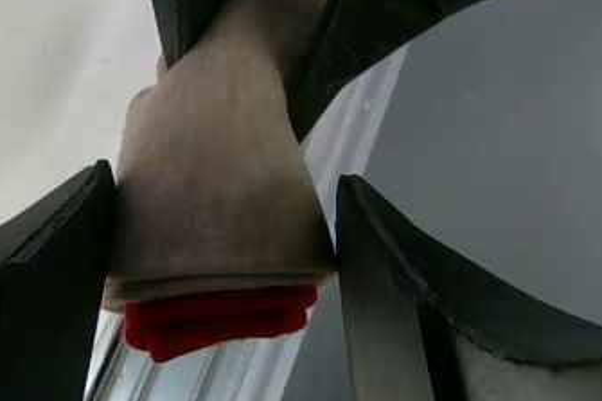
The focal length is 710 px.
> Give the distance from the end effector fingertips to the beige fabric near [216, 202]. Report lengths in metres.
0.018
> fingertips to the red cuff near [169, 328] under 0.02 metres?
nope
